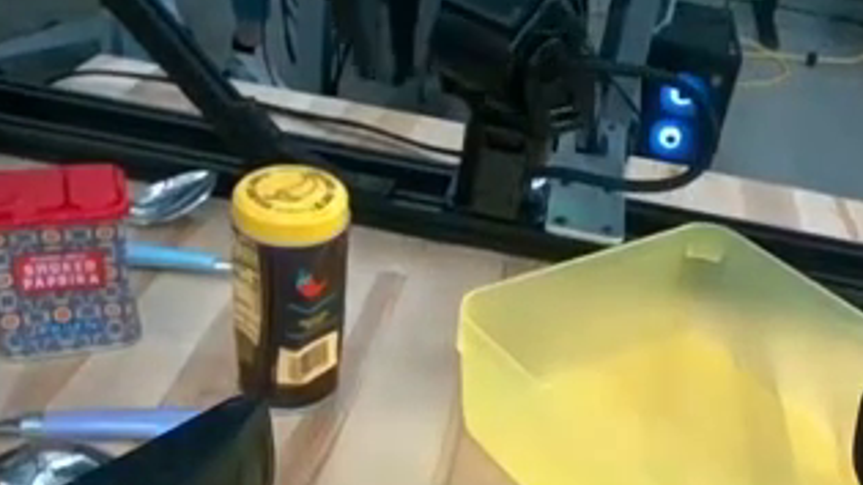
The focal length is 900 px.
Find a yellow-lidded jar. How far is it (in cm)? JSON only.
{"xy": [291, 198], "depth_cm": 37.2}
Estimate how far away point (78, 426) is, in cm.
38.8
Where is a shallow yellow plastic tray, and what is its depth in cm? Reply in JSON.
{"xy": [675, 365], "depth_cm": 50.0}
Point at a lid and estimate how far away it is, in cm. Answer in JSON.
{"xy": [58, 195], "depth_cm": 40.1}
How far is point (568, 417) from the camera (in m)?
0.357
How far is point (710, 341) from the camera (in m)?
0.517
